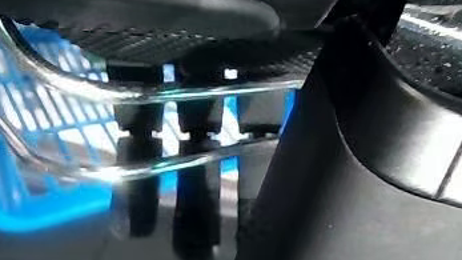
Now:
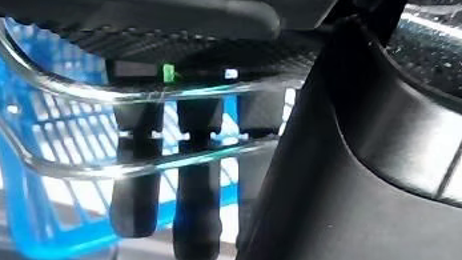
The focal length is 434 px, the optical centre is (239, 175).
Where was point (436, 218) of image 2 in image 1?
on the gripper
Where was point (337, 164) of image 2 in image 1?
on the gripper
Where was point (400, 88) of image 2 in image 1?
on the gripper
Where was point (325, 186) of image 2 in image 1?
on the gripper
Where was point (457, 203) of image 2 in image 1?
on the gripper
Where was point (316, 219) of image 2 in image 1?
on the gripper
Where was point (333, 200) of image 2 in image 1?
on the gripper
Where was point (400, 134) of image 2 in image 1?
on the gripper
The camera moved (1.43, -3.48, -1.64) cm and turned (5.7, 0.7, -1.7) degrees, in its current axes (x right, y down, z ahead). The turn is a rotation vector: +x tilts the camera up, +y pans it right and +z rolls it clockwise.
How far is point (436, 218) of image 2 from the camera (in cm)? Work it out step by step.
Match in image 1: it moves with the camera, so can't triangulate
Estimated depth: about 6.0 cm
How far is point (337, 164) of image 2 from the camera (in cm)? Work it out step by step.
Match in image 1: it moves with the camera, so can't triangulate
Estimated depth: about 5.9 cm
